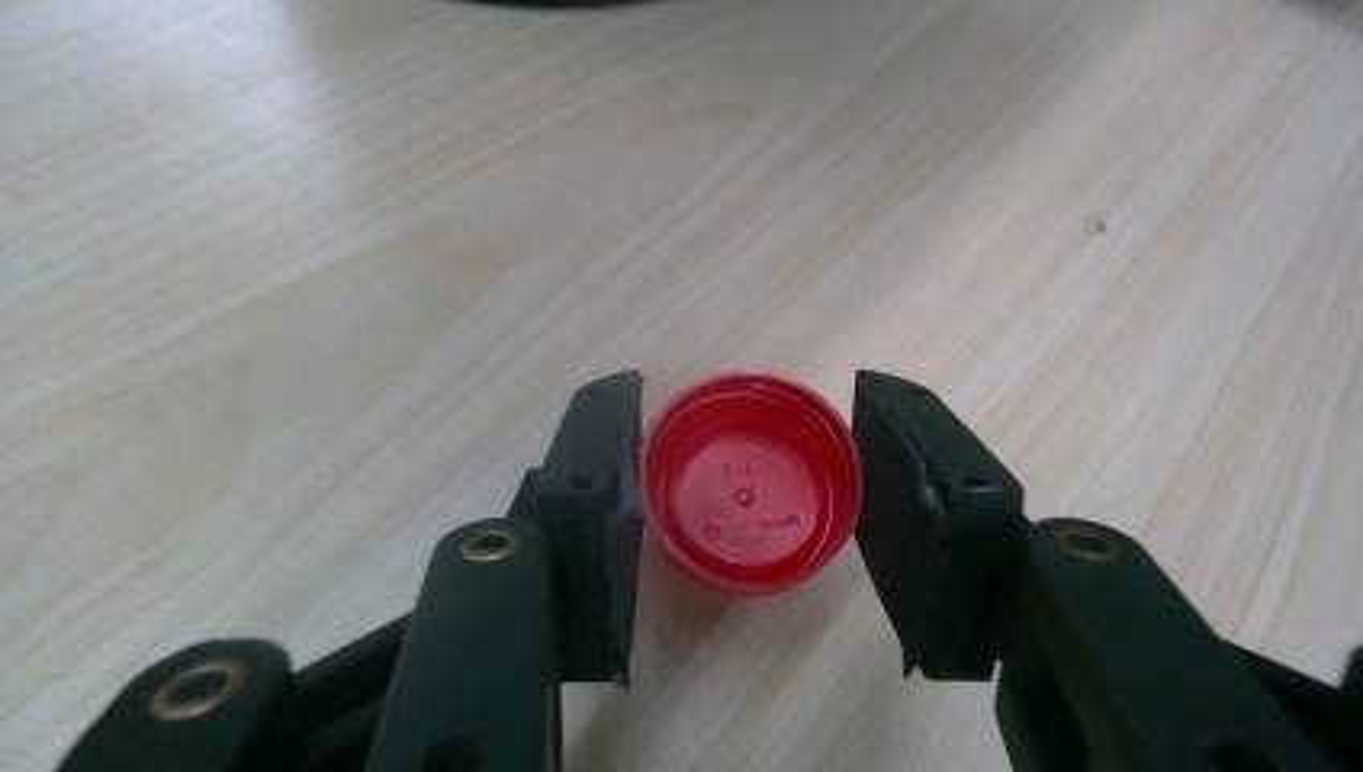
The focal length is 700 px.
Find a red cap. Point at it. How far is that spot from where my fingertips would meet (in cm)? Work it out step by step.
Where the fingertips would meet: at (741, 432), depth: about 11.4 cm
Red cap: at (750, 448), depth: about 9.6 cm
Forward = object depth - fingertip depth = 9.6 - 11.4 = -1.8 cm
Right of the fingertips: about 0.0 cm
Down from the fingertips: about 0.1 cm
Total distance = sqrt(forward^2 + right^2 + down^2) = sqrt((-1.8)^2 + 0.0^2 + 0.1^2) = 1.8 cm
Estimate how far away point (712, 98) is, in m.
0.187
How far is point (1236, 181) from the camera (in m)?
0.197
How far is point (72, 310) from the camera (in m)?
0.133
